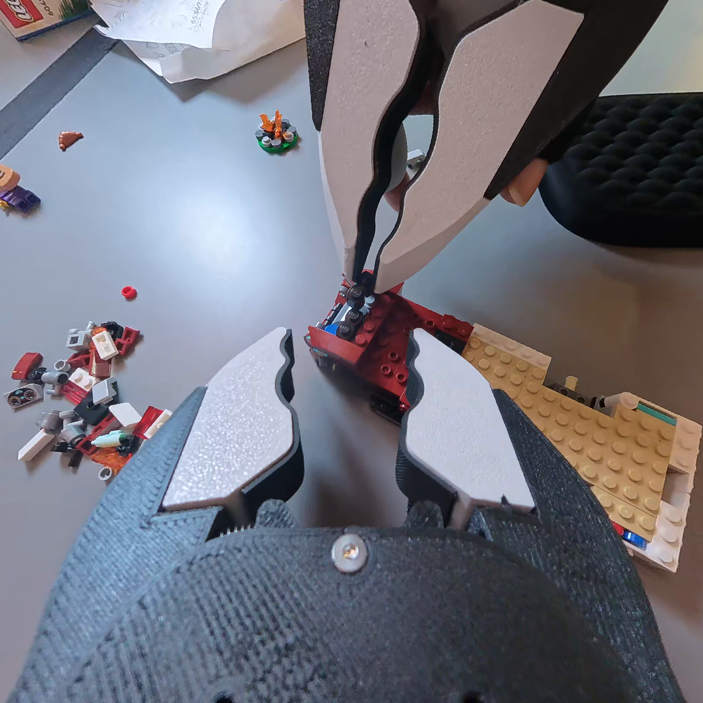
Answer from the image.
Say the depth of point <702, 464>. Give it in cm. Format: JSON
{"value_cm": 14.4}
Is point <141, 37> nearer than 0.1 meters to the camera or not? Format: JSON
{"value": false}
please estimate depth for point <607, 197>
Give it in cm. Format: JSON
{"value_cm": 18.3}
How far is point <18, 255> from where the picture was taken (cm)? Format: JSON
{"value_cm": 20.9}
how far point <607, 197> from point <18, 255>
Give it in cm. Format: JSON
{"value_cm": 39.7}
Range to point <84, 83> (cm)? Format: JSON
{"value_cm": 28.2}
